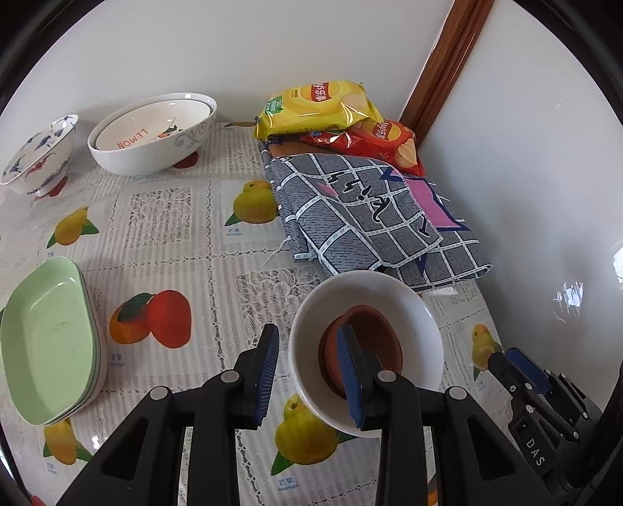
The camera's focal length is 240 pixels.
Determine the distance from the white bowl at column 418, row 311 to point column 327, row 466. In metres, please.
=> 0.151 meters.
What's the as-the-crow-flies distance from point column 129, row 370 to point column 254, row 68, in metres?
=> 0.472 meters.
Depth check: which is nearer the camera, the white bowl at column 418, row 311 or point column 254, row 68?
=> The white bowl at column 418, row 311.
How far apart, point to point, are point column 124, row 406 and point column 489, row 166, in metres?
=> 0.630 meters.
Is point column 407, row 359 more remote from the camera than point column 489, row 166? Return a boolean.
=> False
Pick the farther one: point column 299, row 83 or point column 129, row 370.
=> Point column 299, row 83.
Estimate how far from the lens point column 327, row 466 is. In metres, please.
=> 0.147 meters.
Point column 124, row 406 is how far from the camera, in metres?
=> 0.129 meters.
